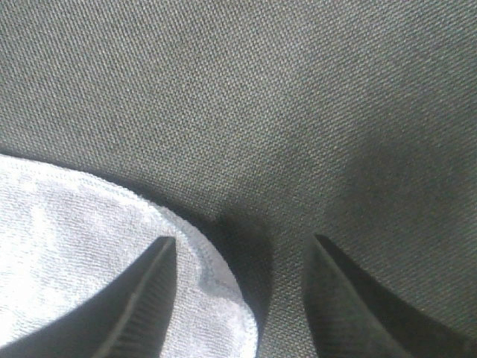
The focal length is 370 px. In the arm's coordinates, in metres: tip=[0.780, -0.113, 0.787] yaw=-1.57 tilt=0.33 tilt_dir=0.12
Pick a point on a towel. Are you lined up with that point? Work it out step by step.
Towel: at (75, 246)
Spot straight below the gripper: (240, 237)
Gap right in the picture ≈ -0.075 m
Gap up in the picture ≈ -0.008 m
Picture right, in the arm's axes = (cos(yaw), sin(yaw)) = (cos(-1.57), sin(-1.57)) = (0.001, -1.000)
Picture up, in the arm's axes = (-sin(yaw), cos(yaw)) = (1.000, 0.001)
Move = gap right * picture right + gap up * picture up = -0.075 * (0.001, -1.000) + (-0.008) * (1.000, 0.001) = (-0.008, 0.075) m
Target = tip + move = (0.780, -0.113) + (-0.008, 0.075) = (0.772, -0.038) m
Length of the move = sqrt((-0.008)^2 + 0.075^2) = 0.075 m
Lined up (within 0.02 m)? 0.075 >= 0.02, so no
